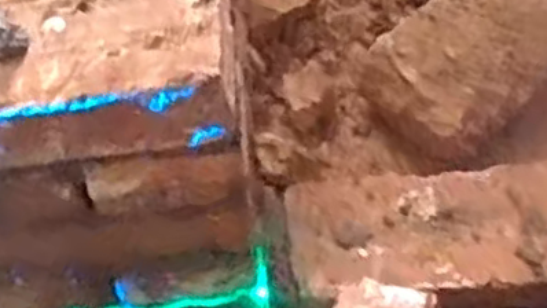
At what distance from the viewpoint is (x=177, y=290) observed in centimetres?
64.9

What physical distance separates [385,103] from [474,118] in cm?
8.5

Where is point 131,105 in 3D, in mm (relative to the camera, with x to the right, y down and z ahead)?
(-74, -25, 460)

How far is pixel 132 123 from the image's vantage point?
0.473 m

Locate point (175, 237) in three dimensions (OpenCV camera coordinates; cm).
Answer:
(-6.4, 5.4, 58.1)

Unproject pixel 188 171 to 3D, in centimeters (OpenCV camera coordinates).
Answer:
(-4.9, 1.0, 51.6)

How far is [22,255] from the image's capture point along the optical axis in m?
0.595

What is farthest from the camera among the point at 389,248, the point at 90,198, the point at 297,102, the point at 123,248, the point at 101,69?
the point at 297,102

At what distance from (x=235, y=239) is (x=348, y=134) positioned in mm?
317

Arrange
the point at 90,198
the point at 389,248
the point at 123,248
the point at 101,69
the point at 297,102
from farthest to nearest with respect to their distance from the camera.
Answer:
the point at 297,102 → the point at 389,248 → the point at 123,248 → the point at 90,198 → the point at 101,69

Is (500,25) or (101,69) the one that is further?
(500,25)

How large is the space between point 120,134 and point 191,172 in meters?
0.056

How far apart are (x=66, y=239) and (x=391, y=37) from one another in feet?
1.333

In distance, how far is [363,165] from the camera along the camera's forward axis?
2.830ft

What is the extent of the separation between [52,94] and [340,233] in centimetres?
32.5

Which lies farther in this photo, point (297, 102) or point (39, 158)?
point (297, 102)

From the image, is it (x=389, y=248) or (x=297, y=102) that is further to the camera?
(x=297, y=102)

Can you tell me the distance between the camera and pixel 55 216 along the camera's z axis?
54.9 cm

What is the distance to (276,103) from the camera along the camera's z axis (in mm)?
907

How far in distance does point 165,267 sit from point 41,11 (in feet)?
0.683

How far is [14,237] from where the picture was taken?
575 millimetres

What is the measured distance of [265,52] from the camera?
93.3 cm

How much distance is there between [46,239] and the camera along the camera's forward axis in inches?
22.84
